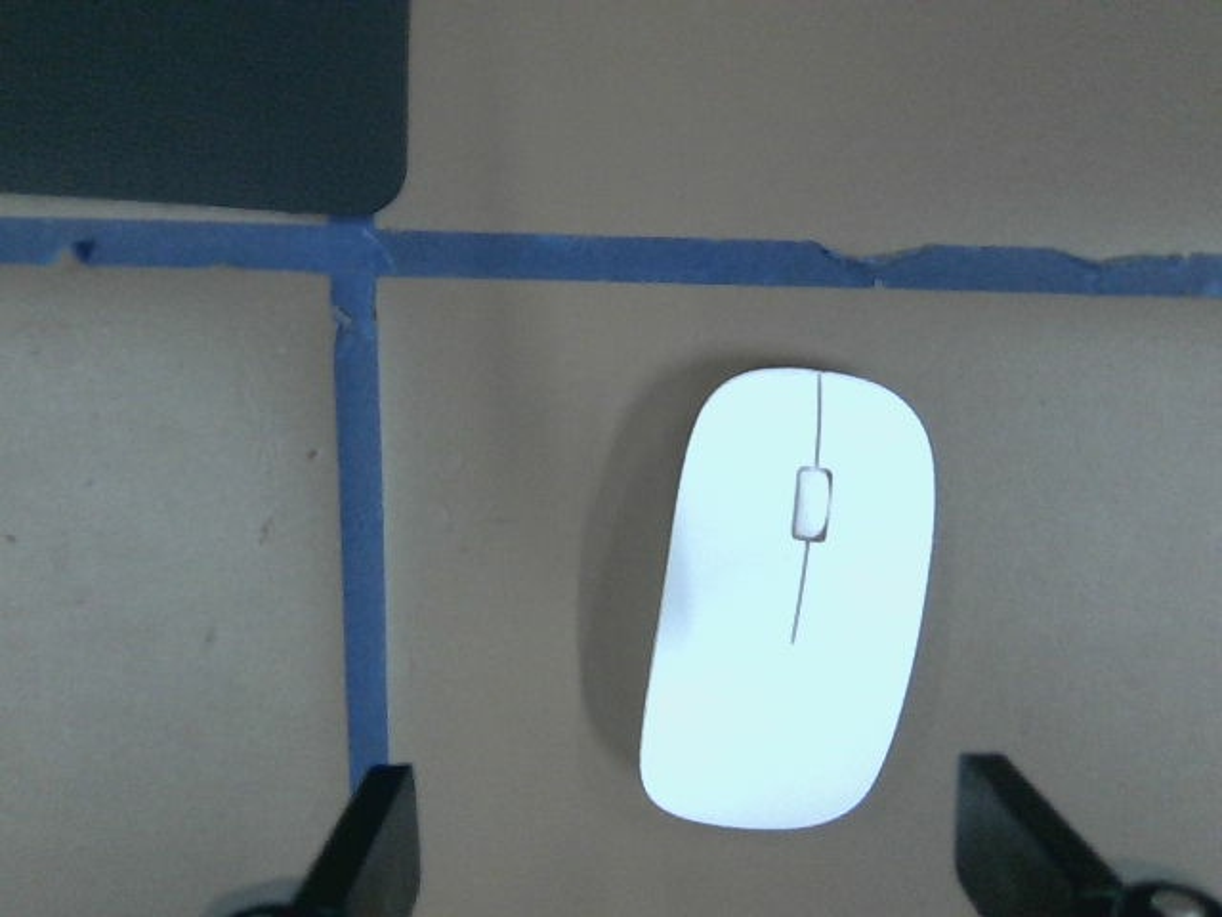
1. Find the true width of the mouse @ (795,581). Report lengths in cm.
Looks like 5.9 centimetres.
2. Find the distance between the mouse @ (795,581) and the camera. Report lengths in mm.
Its depth is about 198 millimetres.
